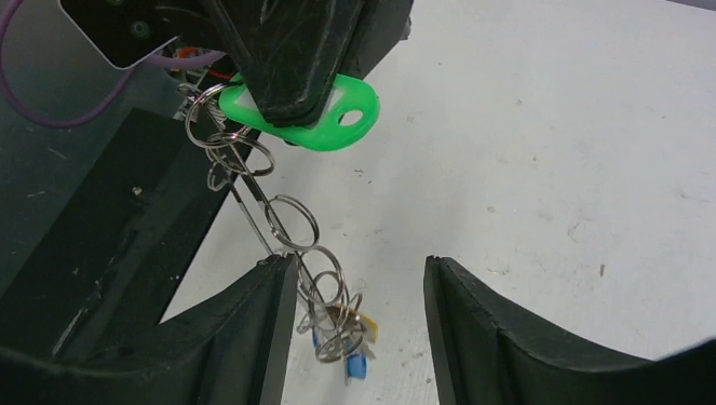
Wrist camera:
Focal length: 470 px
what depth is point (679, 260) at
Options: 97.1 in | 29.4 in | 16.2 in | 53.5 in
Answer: 16.2 in
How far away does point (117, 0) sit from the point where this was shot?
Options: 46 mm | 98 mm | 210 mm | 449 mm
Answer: 210 mm
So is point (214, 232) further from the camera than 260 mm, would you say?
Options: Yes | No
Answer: Yes
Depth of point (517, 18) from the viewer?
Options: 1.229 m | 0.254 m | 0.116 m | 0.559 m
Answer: 0.559 m
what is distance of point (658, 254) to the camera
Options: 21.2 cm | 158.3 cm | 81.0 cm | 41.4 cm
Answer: 41.4 cm
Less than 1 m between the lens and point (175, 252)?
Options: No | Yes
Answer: Yes
